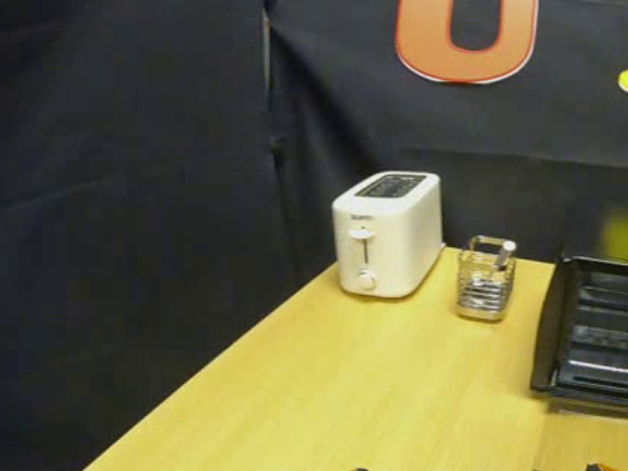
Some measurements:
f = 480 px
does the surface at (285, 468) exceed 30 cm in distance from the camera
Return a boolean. true
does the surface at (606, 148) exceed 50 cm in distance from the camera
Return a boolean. true
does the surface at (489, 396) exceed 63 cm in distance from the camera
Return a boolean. false
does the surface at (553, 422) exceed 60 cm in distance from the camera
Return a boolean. false
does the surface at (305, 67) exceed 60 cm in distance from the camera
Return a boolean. true
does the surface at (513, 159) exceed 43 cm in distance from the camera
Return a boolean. true
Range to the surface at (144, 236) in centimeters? 83.5 cm
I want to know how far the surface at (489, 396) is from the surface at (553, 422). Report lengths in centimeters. 7.8 cm
